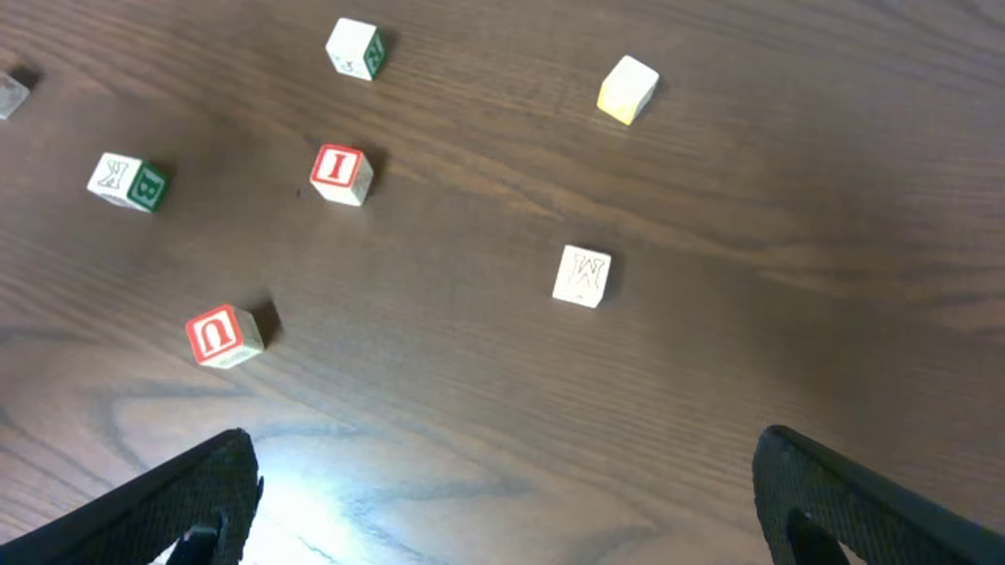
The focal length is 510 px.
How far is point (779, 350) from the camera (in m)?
0.34
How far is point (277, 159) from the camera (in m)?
0.39
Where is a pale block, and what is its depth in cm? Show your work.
Pixel: (584, 267)
Opposite edges: (576, 302), (589, 250)
Size in pixels = √((589 - 576)² + (302 - 250)²) = 54 px
Physical size ≈ 3.4 cm
Depth = focal length × physical size / size in pixels = 510 × 3.4 / 54 = 32.1 cm
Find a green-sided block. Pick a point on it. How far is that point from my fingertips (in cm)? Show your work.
Where the fingertips would meet: at (496, 467), depth ≈ 9.5 cm
Green-sided block: at (148, 189), depth ≈ 36.7 cm
Forward = object depth - fingertip depth = 36.7 - 9.5 = 27.2 cm
Right of the fingertips ≈ -25.4 cm
Down from the fingertips ≈ -10.1 cm
Total distance = √(forward² + right² + down²) = √(27.2² + (-25.4)² + (-10.1)²) = 38.6 cm
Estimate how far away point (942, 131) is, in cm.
37.6
